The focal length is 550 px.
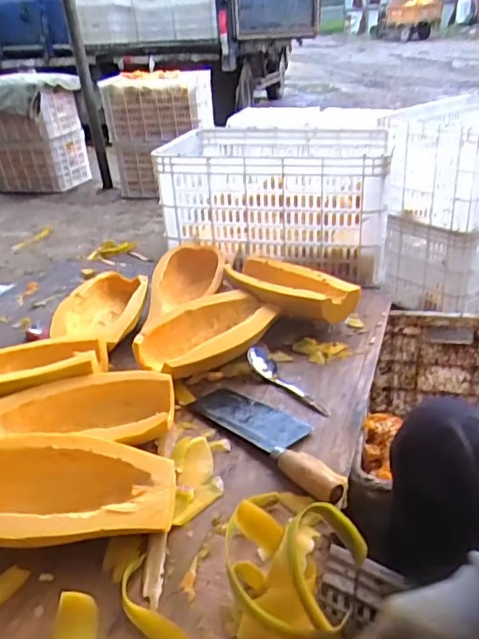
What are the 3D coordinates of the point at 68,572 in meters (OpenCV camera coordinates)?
(-0.173, 0.257, 0.566)

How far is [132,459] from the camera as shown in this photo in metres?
0.620

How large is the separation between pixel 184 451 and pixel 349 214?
2.252 ft

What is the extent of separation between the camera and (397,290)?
1.780 m

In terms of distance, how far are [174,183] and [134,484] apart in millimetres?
811

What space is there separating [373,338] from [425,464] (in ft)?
1.344

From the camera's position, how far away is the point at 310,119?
1980mm

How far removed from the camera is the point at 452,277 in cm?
159.4

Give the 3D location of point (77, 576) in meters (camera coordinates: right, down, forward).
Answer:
(-0.162, 0.258, 0.560)

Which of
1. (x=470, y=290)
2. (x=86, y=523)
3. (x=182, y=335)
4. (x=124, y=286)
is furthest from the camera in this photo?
(x=470, y=290)

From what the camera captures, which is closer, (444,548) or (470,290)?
(444,548)

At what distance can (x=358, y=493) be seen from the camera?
2.591 feet

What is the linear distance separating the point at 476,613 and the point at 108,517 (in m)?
0.356

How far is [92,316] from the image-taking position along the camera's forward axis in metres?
0.974

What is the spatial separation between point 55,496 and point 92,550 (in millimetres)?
75

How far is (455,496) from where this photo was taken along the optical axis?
0.489 metres

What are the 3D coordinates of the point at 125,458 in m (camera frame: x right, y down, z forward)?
(-0.127, 0.155, 0.620)

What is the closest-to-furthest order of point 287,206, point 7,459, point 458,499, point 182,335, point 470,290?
1. point 458,499
2. point 7,459
3. point 182,335
4. point 287,206
5. point 470,290

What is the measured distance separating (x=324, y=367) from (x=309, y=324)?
0.112 m

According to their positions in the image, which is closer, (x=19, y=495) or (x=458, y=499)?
(x=458, y=499)

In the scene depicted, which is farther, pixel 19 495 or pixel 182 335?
pixel 182 335

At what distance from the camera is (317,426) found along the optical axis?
2.400ft

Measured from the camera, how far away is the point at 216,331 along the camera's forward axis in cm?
91.2
